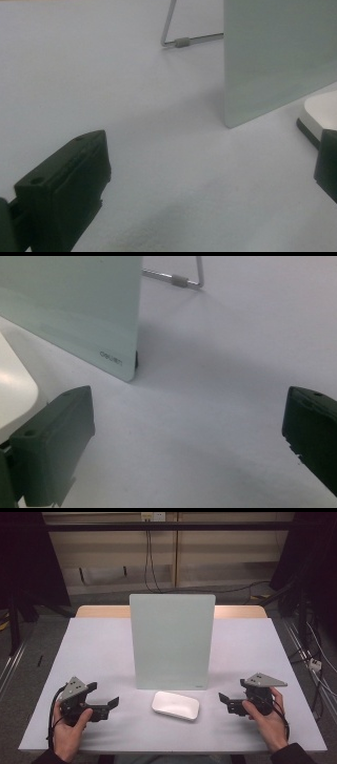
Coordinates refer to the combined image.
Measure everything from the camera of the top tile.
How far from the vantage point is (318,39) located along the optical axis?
21.3 centimetres

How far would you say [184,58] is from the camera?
0.28 metres

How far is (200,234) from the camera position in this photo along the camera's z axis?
0.13 m

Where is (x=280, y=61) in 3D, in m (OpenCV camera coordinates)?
(0.100, -0.057, 0.196)

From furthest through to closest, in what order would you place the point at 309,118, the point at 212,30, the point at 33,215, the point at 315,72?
the point at 212,30, the point at 315,72, the point at 309,118, the point at 33,215

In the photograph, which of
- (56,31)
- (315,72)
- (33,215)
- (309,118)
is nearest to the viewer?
(33,215)

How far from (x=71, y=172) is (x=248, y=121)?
17.0 centimetres

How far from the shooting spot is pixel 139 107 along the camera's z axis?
210 mm

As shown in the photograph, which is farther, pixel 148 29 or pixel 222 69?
pixel 148 29

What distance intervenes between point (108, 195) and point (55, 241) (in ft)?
0.29

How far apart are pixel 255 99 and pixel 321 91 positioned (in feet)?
0.36

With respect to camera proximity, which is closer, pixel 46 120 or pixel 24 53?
pixel 46 120

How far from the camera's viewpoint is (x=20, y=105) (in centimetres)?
20.2

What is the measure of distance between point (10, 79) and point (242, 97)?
211 millimetres

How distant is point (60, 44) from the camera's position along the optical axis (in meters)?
0.28

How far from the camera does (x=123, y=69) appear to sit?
0.25m

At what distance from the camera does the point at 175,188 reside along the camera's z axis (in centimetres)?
15.5

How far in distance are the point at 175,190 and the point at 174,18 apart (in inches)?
11.72

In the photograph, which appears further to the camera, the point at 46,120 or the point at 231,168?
the point at 46,120

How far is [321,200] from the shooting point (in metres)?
0.15

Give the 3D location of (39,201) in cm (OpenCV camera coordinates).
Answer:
(-3.2, 1.9, 6.1)

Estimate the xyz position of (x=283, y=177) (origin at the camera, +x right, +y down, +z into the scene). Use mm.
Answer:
(85, 38, 164)

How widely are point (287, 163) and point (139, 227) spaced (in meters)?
0.12
